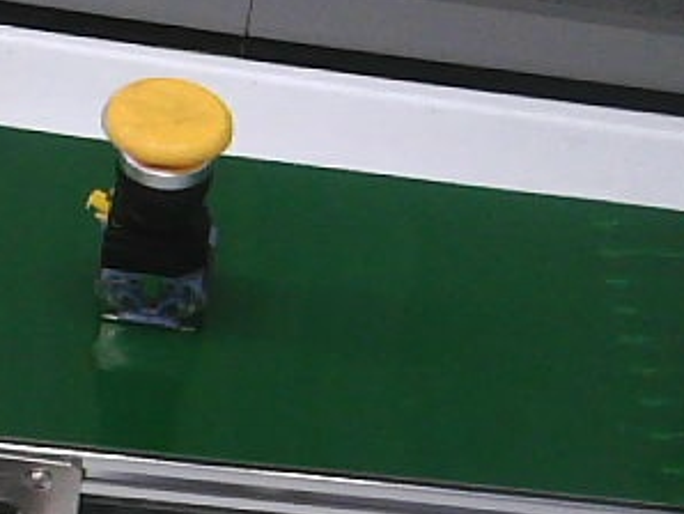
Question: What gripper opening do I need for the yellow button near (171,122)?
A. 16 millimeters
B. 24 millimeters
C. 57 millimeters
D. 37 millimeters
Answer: D

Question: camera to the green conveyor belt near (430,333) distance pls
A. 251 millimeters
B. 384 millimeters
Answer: B

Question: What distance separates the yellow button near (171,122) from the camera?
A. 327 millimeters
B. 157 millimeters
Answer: A

